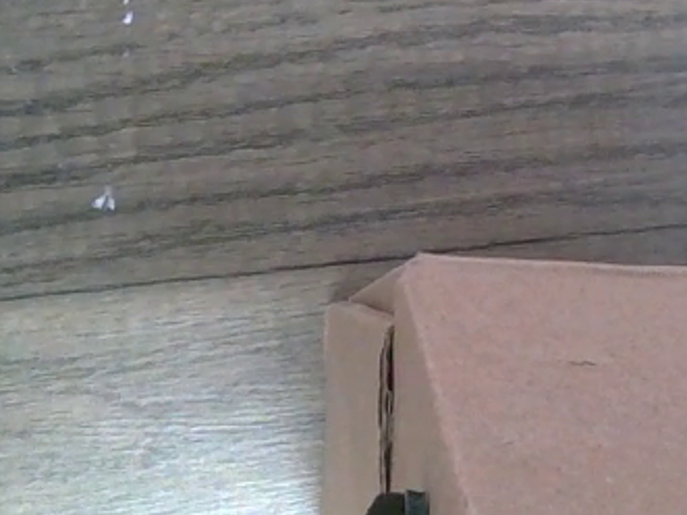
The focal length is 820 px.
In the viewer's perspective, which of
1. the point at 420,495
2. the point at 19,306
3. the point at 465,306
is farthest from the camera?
the point at 19,306

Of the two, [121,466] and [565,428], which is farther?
[121,466]

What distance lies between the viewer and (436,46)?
22.1cm

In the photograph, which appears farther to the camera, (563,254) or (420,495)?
(563,254)

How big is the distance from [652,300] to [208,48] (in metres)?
0.135

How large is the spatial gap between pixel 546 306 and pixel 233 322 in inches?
4.21

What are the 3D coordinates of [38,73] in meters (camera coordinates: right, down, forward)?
(-0.076, -0.046, 0.211)

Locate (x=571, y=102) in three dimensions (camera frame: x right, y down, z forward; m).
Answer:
(0.065, -0.044, 0.224)

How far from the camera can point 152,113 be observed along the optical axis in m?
0.214

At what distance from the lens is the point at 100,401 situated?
0.213m

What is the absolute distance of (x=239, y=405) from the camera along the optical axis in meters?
0.216

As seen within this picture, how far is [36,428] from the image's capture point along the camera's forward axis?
8.31 inches

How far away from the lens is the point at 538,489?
0.089m

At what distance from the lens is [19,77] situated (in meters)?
0.211

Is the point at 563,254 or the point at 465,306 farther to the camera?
the point at 563,254

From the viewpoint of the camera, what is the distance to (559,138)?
0.734 feet

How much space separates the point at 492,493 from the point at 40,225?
15.8 cm

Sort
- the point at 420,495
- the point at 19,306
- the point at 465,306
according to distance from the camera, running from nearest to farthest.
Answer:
the point at 420,495, the point at 465,306, the point at 19,306

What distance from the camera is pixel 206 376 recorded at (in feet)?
0.705

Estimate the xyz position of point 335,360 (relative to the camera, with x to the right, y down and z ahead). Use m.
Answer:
(-0.002, 0.026, 0.205)

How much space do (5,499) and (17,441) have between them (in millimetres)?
15

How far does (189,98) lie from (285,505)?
4.28 inches
